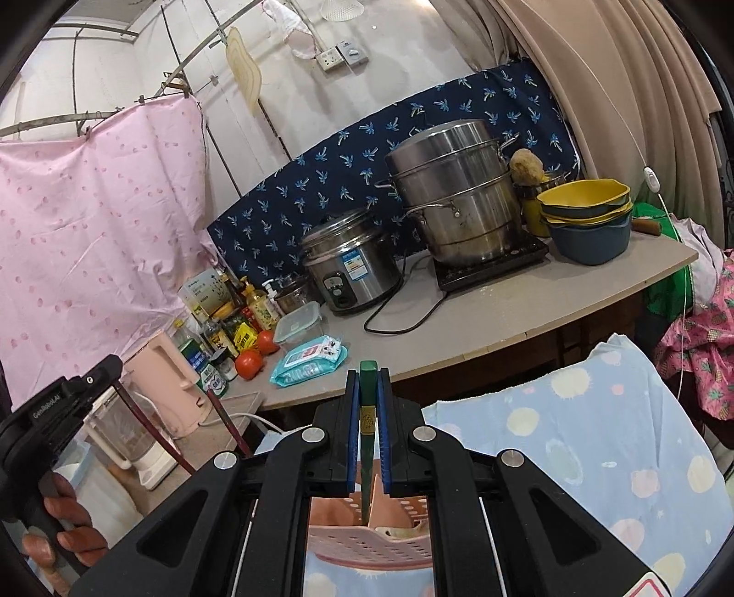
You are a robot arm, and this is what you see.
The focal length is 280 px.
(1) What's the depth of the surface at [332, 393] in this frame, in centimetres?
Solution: Maybe 54.3 centimetres.
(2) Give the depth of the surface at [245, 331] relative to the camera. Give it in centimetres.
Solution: The depth is 91.0 centimetres.
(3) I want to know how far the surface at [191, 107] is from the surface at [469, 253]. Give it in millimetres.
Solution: My estimate is 1283 millimetres.
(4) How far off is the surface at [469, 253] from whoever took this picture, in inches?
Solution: It's about 23.9 inches away.
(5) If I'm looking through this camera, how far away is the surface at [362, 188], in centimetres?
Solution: Looks like 91.2 centimetres.
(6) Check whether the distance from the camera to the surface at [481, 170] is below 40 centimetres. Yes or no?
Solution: No
